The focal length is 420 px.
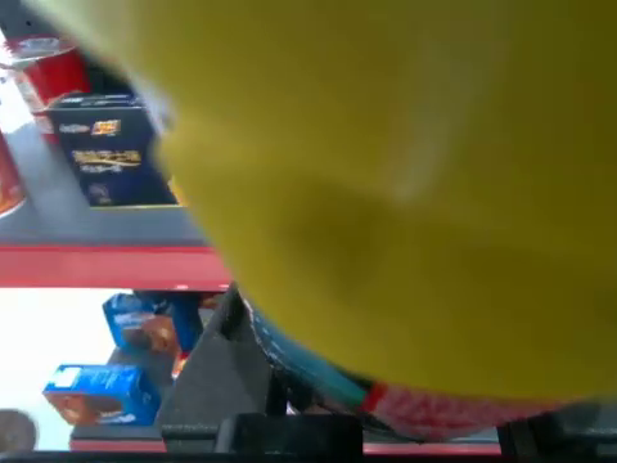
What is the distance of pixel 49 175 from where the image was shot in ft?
1.550

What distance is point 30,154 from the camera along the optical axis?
0.497 metres

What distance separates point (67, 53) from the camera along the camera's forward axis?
496mm

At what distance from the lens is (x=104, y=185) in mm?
418

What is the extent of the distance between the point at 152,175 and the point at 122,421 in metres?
0.436

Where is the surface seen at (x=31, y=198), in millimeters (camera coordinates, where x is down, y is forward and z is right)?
(-32, 449, -275)

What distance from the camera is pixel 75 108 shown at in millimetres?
375

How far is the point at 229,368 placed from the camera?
78 mm

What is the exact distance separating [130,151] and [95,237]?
86mm

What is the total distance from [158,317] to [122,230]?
283 millimetres

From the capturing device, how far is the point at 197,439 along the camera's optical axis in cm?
7.0

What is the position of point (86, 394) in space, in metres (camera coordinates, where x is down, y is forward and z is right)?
(0.233, 0.632, -0.315)

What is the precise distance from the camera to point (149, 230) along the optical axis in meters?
0.408

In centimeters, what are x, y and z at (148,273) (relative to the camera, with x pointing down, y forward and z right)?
(3.9, 40.9, -14.8)

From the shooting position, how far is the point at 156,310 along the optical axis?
0.665 metres

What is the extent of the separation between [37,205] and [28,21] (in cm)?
28.1

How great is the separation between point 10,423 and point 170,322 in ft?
1.153
